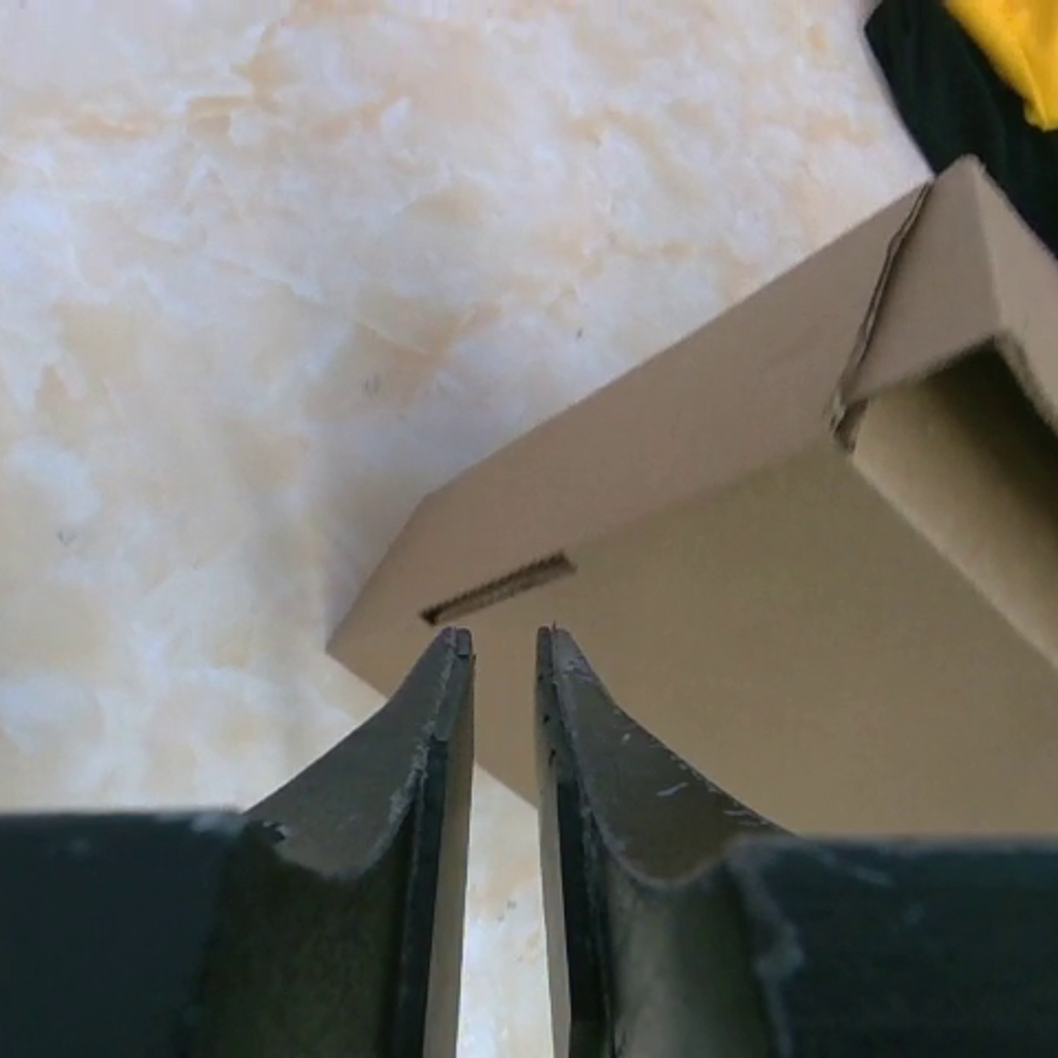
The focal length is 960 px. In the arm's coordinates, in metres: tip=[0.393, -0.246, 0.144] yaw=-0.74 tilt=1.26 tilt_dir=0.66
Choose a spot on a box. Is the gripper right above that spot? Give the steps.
Box: pixel (898, 552)
Going straight down, the gripper lands at: (277, 744)
Gap right in the image ≈ 0.034 m
Gap up in the image ≈ 0.008 m
Image right, in the arm's axes = (cos(yaw), sin(yaw)) = (cos(-0.74), sin(-0.74)) = (0.738, -0.674)
Image up, in the arm's axes = (-sin(yaw), cos(yaw)) = (0.674, 0.738)
Move = gap right * image right + gap up * image up = 0.034 * (0.738, -0.674) + 0.008 * (0.674, 0.738) = (0.030, -0.017) m
Goal = tip + move = (0.393, -0.246) + (0.030, -0.017) = (0.423, -0.263) m
Length of the move = sqrt(0.030^2 + (-0.017)^2) = 0.034 m
Lined up (within 0.02 m)? 0.034 >= 0.02, so no
